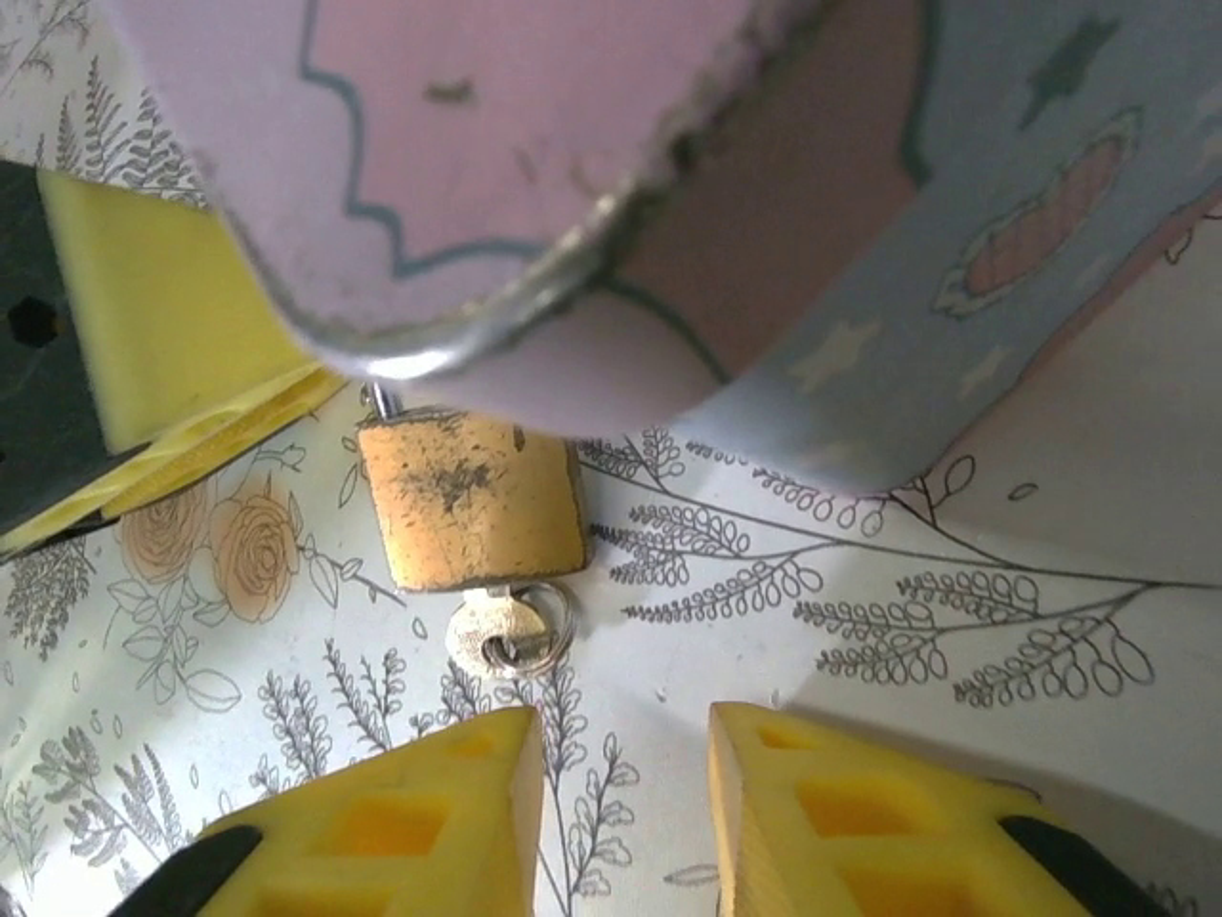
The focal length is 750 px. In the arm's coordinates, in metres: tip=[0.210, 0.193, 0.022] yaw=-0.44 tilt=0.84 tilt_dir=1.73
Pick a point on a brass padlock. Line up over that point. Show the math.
Brass padlock: pixel (470, 503)
Going straight down, the gripper lands at: (666, 732)
Gap right in the picture ≈ -0.019 m
Gap up in the picture ≈ 0.031 m
Picture right, in the arm's axes = (cos(yaw), sin(yaw)) = (cos(-0.44), sin(-0.44)) = (0.905, -0.426)
Picture up, in the arm's axes = (-sin(yaw), cos(yaw)) = (0.426, 0.905)
Move = gap right * picture right + gap up * picture up = -0.019 * (0.905, -0.426) + 0.031 * (0.426, 0.905) = (-0.004, 0.036) m
Target = tip + move = (0.210, 0.193) + (-0.004, 0.036) = (0.206, 0.229) m
Distance to move = sqrt((-0.004)^2 + 0.036^2) = 0.036 m
Already lined up (within 0.02 m)? 0.036 >= 0.02, so no
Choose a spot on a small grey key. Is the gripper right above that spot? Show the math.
Small grey key: pixel (499, 631)
Going straight down, the gripper lands at: (666, 732)
Gap right in the picture ≈ -0.030 m
Gap up in the picture ≈ 0.014 m
Picture right, in the arm's axes = (cos(yaw), sin(yaw)) = (cos(-0.44), sin(-0.44)) = (0.905, -0.426)
Picture up, in the arm's axes = (-sin(yaw), cos(yaw)) = (0.426, 0.905)
Move = gap right * picture right + gap up * picture up = -0.030 * (0.905, -0.426) + 0.014 * (0.426, 0.905) = (-0.021, 0.025) m
Target = tip + move = (0.210, 0.193) + (-0.021, 0.025) = (0.189, 0.218) m
Distance to move = sqrt((-0.021)^2 + 0.025^2) = 0.033 m
Lined up (within 0.02 m)? 0.033 >= 0.02, so no
